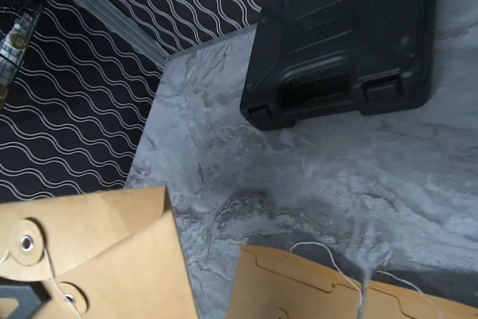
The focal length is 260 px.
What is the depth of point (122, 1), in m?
0.638
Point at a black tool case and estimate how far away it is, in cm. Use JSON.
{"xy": [342, 55], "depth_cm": 29.8}
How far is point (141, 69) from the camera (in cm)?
76.2
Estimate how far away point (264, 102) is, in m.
0.358
